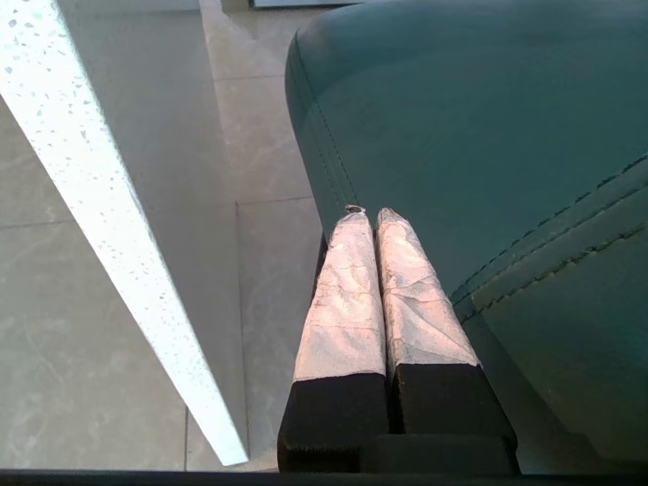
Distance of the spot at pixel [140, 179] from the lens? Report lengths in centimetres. 28.8 cm
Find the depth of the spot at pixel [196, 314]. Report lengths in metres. 0.433 m
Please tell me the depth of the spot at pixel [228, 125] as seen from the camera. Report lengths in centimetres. 134.7 cm
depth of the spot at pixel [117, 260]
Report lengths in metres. 0.309 m
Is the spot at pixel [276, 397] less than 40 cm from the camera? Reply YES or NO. NO
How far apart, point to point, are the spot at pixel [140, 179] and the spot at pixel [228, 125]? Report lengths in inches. 44.0 in
